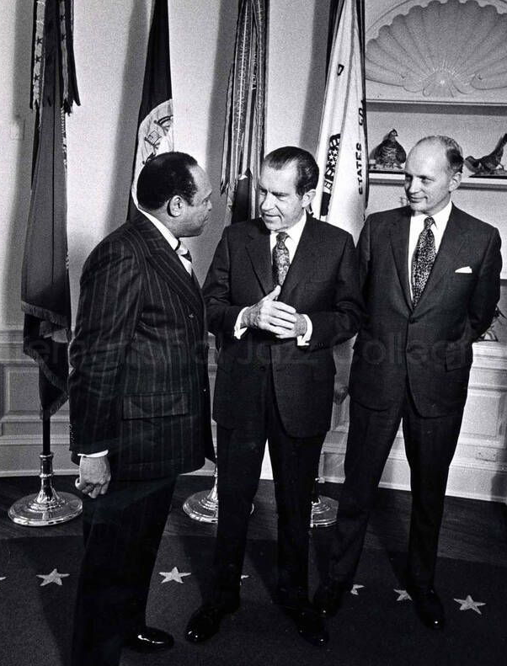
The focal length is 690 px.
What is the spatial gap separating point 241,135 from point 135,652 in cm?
212

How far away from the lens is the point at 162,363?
1.70 meters

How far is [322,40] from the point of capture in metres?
3.37

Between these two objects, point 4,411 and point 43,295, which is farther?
point 4,411

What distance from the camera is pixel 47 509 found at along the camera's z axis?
3048 mm

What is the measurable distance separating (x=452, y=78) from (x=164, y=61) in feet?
4.59

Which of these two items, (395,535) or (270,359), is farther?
(395,535)

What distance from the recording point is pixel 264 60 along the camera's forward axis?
3.06 meters

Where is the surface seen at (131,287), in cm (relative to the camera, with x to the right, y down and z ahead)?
(-28, -11, 162)

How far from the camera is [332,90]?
3.02 m

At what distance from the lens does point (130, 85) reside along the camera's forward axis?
3.38 m

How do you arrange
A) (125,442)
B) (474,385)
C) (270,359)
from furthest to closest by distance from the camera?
(474,385)
(270,359)
(125,442)

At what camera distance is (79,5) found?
3299 millimetres

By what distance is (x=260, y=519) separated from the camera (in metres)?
3.15

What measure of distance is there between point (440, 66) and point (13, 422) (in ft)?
9.05

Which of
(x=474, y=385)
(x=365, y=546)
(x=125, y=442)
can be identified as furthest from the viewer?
(x=474, y=385)

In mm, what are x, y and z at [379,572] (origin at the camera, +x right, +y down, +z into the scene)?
(487, 926, 2643)

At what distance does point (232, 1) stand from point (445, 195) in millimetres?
1770

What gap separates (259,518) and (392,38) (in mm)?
2416

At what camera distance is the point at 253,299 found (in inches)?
84.7

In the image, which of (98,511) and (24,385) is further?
(24,385)

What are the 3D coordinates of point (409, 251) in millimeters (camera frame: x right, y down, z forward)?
(514, -269, 2274)

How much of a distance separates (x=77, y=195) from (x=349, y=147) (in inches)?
53.1
